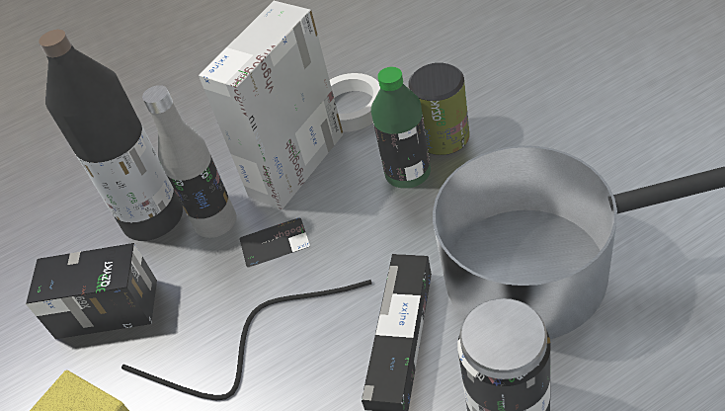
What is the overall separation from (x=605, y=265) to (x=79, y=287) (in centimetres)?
60.6

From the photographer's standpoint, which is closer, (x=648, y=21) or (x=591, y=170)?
(x=591, y=170)

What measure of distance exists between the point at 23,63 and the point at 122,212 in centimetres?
53.0

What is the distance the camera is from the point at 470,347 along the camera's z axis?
29.63 inches

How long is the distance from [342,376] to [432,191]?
29.1 centimetres

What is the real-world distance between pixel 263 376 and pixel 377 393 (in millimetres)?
155

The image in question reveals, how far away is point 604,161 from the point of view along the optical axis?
107.2 centimetres

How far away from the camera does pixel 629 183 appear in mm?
1040

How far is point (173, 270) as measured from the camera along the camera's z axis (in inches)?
42.30

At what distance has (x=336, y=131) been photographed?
3.833 ft

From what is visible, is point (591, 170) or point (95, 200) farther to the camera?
point (95, 200)

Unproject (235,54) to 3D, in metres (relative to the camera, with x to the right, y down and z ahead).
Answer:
(-0.153, -0.182, 0.988)

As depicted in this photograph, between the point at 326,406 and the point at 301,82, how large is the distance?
16.19 inches

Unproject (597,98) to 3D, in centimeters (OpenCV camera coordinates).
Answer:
(33.4, -15.2, 115.0)

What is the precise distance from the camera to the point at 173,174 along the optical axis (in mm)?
1010

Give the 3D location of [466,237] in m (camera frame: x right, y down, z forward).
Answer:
(0.131, 0.040, 1.023)

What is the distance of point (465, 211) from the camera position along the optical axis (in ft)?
3.296

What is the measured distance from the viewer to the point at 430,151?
3.692ft

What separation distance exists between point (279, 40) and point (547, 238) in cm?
40.9

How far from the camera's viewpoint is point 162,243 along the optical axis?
1109 millimetres
